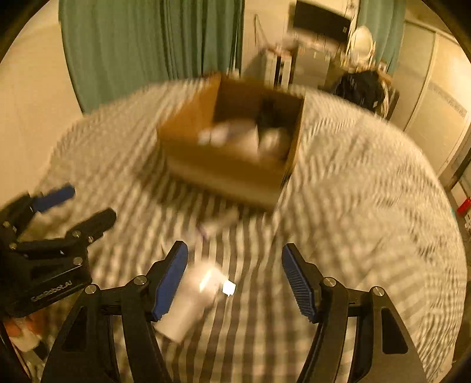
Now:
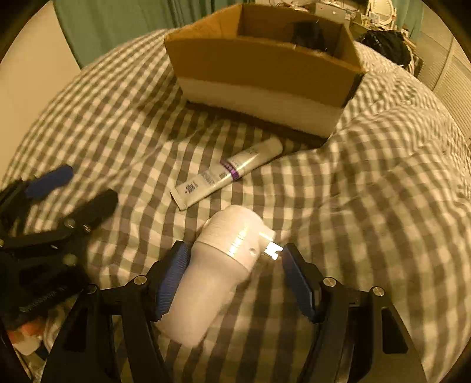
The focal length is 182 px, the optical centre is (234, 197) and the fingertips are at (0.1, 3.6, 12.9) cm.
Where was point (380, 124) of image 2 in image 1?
[317, 194]
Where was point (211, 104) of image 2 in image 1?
[190, 182]
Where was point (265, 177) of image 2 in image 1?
[224, 240]
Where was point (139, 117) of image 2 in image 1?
[135, 184]
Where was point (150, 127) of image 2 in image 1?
[143, 192]
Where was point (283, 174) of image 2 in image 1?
[237, 238]
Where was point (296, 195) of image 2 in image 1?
[245, 252]
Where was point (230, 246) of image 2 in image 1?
[201, 283]
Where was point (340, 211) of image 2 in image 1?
[273, 263]
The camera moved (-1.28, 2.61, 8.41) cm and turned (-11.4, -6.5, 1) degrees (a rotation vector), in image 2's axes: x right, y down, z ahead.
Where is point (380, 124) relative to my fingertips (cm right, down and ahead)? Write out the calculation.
Same point in image 1: (317, 194)
Lens distortion: too large to triangulate
Depth by eye ≈ 14.0 cm
Right of the camera ≈ 16.1 cm
Down from the camera ≈ -8.0 cm
Offset = (right, down, depth) - fingertips = (16.1, -8.0, 14.0) - (0.1, 3.6, 12.9) = (16.0, -11.6, 1.1) cm
Would closing now pinch that exact spot? no
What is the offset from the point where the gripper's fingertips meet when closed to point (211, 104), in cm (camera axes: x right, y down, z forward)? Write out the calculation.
Same point in image 1: (190, 182)
Lens distortion: too large to triangulate
Depth by eye ≈ 19.0 cm
Right of the camera ≈ -2.6 cm
Down from the camera ≈ -10.7 cm
Offset = (right, down, depth) - fingertips = (-2.6, -10.7, 19.0) - (0.1, 3.6, 12.9) = (-2.7, -14.3, 6.1) cm
Would closing now pinch that exact spot? no
